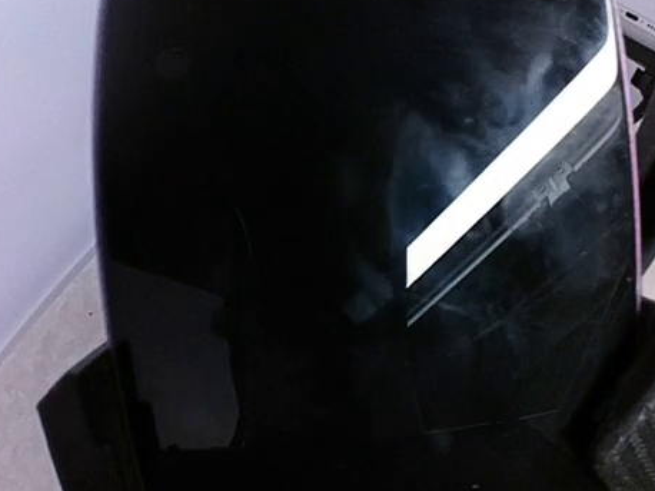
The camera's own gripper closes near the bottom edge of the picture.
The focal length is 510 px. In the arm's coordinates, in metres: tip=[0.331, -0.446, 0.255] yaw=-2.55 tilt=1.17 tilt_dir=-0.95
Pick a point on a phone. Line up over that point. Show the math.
Phone: at (365, 172)
Where the gripper would land: (400, 481)
Error right in the picture ≈ 0.001 m
Error up in the picture ≈ 0.023 m
Picture right, in the arm's axes = (cos(yaw), sin(yaw)) = (cos(-2.55), sin(-2.55)) = (-0.830, -0.558)
Picture up, in the arm's axes = (-sin(yaw), cos(yaw)) = (0.558, -0.830)
Move = error right × picture right + error up × picture up = 0.001 × (-0.830, -0.558) + 0.023 × (0.558, -0.830) = (0.012, -0.020) m
New position = tip + move = (0.331, -0.446) + (0.012, -0.020) = (0.343, -0.466) m
Length of the move = √(0.012² + (-0.020)²) = 0.023 m
Lined up already (within 0.02 m)? 0.023 ≥ 0.02, so no
